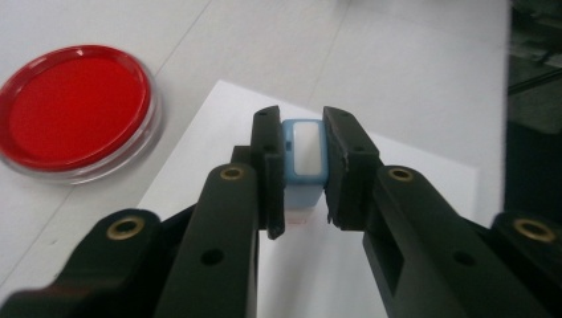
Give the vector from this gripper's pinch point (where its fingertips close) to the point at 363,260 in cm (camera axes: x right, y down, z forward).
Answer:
(3.3, 5.1, 2.2)

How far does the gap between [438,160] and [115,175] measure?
0.167m

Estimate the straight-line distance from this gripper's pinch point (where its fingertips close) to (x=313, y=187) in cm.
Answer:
1.7

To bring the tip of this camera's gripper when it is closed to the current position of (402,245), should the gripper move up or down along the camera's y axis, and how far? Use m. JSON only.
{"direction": "down", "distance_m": 0.024}

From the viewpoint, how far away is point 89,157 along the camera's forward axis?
0.431 ft

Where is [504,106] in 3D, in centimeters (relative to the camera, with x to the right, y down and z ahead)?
(13.3, -3.1, 17.0)

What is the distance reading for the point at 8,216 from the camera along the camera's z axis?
0.133 meters

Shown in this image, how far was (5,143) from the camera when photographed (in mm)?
133

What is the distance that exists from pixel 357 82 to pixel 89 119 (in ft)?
0.482

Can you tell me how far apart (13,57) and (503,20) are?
1.056 ft

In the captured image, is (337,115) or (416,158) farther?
(416,158)

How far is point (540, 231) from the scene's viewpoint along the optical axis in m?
0.062

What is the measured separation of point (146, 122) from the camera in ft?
0.474

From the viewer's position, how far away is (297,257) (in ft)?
0.425

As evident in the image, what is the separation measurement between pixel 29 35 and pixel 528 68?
1612mm

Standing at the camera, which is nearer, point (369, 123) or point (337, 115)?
point (337, 115)

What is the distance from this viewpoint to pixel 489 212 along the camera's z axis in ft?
0.465

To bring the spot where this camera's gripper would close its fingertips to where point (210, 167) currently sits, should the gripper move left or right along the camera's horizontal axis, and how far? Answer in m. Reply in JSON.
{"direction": "left", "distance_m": 0.041}

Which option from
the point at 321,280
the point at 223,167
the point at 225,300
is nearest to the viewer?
the point at 225,300

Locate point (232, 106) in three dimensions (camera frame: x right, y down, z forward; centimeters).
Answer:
(-2.8, -3.0, 16.3)

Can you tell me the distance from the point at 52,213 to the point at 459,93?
22.8 centimetres

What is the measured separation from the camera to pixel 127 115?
0.471 ft

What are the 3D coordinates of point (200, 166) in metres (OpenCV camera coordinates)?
(-0.041, 0.004, 0.147)

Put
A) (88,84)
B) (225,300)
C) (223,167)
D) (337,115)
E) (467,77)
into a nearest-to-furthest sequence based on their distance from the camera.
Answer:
1. (225,300)
2. (223,167)
3. (337,115)
4. (88,84)
5. (467,77)

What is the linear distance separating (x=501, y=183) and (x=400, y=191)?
0.378 ft

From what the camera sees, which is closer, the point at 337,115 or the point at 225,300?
the point at 225,300

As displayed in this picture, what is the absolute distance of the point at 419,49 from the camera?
0.612 feet
